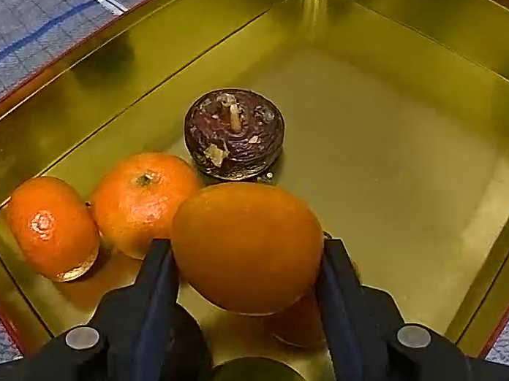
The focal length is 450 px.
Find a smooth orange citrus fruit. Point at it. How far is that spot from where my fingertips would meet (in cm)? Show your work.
Where the fingertips would meet: pixel (246, 260), depth ~ 12.9 cm
Smooth orange citrus fruit: pixel (247, 249), depth ~ 9.9 cm
Forward = object depth - fingertip depth = 9.9 - 12.9 = -3.0 cm
Right of the fingertips ~ 0.0 cm
Down from the fingertips ~ -1.1 cm
Total distance = sqrt(forward**2 + right**2 + down**2) = sqrt((-3.0)**2 + 0.0**2 + (-1.1)**2) = 3.2 cm
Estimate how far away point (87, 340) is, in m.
0.074
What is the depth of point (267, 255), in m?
0.099
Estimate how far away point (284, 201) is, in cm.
10.7
